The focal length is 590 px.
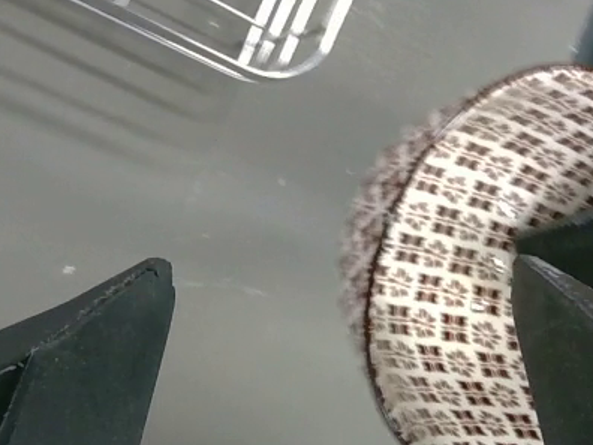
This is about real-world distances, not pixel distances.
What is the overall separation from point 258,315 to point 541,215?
0.617 ft

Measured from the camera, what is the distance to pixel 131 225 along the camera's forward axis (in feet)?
1.019

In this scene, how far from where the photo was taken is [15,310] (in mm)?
302

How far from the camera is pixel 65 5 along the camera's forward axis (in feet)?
0.951

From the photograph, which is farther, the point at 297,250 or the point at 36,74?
the point at 297,250

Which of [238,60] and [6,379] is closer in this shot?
[6,379]

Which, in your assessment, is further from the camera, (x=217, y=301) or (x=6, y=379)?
(x=217, y=301)

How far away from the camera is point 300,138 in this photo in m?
0.328

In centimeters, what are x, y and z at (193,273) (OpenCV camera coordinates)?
(-5.5, 2.7, 32.2)

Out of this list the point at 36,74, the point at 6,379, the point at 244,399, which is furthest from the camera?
the point at 244,399

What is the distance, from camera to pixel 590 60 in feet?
1.232

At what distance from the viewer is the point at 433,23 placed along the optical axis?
0.341 m

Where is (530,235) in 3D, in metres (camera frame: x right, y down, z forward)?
(0.078, 0.004, 0.189)

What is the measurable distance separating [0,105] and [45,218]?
58 mm

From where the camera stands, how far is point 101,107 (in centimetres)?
30.0

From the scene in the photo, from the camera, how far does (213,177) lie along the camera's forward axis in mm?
318

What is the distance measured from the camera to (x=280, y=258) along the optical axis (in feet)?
1.093

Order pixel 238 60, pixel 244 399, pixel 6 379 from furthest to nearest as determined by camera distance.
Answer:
pixel 244 399, pixel 238 60, pixel 6 379

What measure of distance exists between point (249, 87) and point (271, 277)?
0.348ft

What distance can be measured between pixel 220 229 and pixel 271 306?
0.053 m

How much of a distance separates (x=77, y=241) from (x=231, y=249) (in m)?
0.079

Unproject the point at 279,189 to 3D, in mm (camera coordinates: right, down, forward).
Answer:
(-9, -19, 329)

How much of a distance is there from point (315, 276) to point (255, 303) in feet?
0.123
